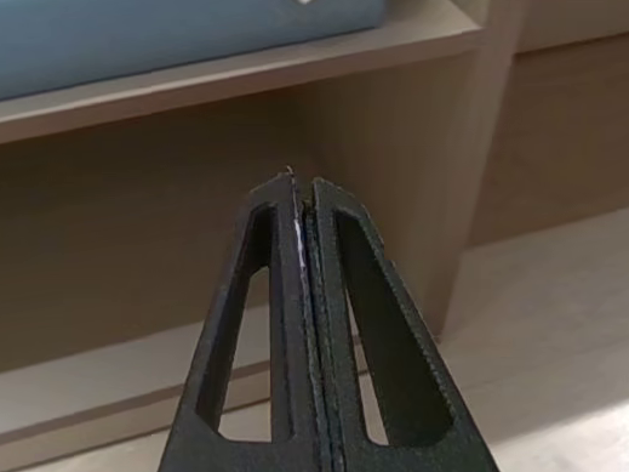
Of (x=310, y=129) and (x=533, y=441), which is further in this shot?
(x=310, y=129)

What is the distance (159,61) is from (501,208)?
26.47 inches

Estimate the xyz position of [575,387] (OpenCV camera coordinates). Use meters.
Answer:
(0.289, 0.169, 0.913)

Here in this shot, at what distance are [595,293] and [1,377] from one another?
0.71 metres

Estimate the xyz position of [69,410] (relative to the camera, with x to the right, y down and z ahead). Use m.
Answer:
(-0.241, 0.172, 0.757)

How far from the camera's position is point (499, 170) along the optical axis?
1.17m

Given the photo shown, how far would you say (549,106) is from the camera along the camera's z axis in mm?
1290

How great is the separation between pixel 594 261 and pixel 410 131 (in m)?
0.40

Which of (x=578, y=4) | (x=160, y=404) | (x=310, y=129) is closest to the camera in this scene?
(x=160, y=404)

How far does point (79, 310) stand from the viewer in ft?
2.77

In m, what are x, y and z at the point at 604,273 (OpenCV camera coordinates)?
(0.365, 0.047, 1.043)

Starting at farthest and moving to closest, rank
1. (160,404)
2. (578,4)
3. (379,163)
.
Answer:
(578,4) > (379,163) > (160,404)

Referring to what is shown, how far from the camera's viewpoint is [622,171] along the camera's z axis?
1191mm

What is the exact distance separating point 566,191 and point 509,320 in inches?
10.64

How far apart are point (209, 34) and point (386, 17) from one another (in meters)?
0.15

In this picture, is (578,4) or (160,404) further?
(578,4)

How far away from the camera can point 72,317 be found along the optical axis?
2.751ft

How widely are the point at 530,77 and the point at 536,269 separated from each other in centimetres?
43.0

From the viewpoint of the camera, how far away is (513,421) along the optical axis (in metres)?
0.88

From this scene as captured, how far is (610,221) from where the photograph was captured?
3.656 feet

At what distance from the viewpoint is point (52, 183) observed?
3.222ft

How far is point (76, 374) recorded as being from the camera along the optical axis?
0.79 m
